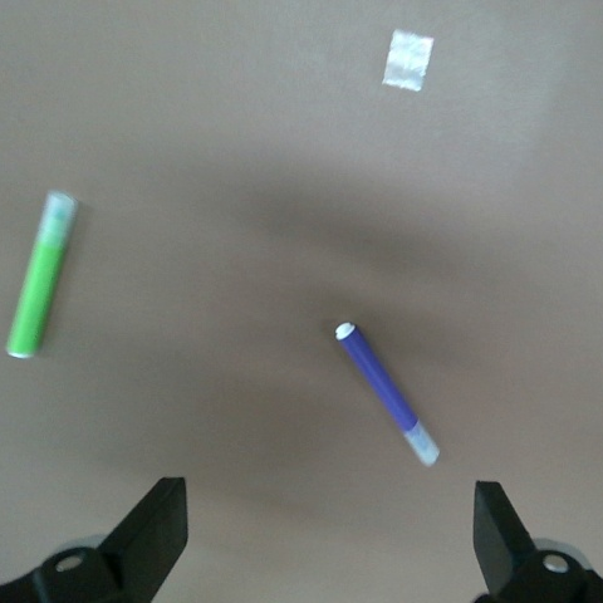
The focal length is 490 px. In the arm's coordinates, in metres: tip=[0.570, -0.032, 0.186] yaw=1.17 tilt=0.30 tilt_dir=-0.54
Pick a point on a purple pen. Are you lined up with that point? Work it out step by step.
Purple pen: at (349, 336)
Spot straight below the gripper: (359, 291)
Gap right in the picture ≈ -0.008 m
Gap up in the picture ≈ -0.030 m
Picture right, in the arm's axes = (cos(yaw), sin(yaw)) = (cos(1.17), sin(1.17)) = (0.390, 0.921)
Picture up, in the arm's axes = (-sin(yaw), cos(yaw)) = (-0.921, 0.390)
Move = gap right × picture right + gap up × picture up = -0.008 × (0.390, 0.921) + (-0.030) × (-0.921, 0.390) = (0.025, -0.019) m
Goal = tip + move = (0.570, -0.032) + (0.025, -0.019) = (0.595, -0.051) m
Distance to move = √(0.025² + (-0.019)²) = 0.031 m
Lined up (within 0.02 m)? 0.031 ≥ 0.02, so no
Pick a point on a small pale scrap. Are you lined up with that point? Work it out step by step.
Small pale scrap: at (411, 49)
Spot straight below the gripper: (359, 291)
Gap right in the picture ≈ 0.034 m
Gap up in the picture ≈ 0.155 m
Picture right, in the arm's axes = (cos(yaw), sin(yaw)) = (cos(1.17), sin(1.17)) = (0.390, 0.921)
Picture up, in the arm's axes = (-sin(yaw), cos(yaw)) = (-0.921, 0.390)
Move = gap right × picture right + gap up × picture up = 0.034 × (0.390, 0.921) + 0.155 × (-0.921, 0.390) = (-0.129, 0.092) m
Goal = tip + move = (0.570, -0.032) + (-0.129, 0.092) = (0.441, 0.060) m
Distance to move = √((-0.129)² + 0.092²) = 0.158 m
Lined up (within 0.02 m)? 0.158 ≥ 0.02, so no
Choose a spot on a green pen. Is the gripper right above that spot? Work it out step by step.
Green pen: at (59, 207)
Spot straight below the gripper: (359, 291)
Gap right in the picture ≈ -0.203 m
Gap up in the picture ≈ 0.063 m
Picture right, in the arm's axes = (cos(yaw), sin(yaw)) = (cos(1.17), sin(1.17)) = (0.390, 0.921)
Picture up, in the arm's axes = (-sin(yaw), cos(yaw)) = (-0.921, 0.390)
Move = gap right × picture right + gap up × picture up = -0.203 × (0.390, 0.921) + 0.063 × (-0.921, 0.390) = (-0.137, -0.162) m
Goal = tip + move = (0.570, -0.032) + (-0.137, -0.162) = (0.433, -0.194) m
Distance to move = √((-0.137)² + (-0.162)²) = 0.212 m
Lined up (within 0.02 m)? 0.212 ≥ 0.02, so no
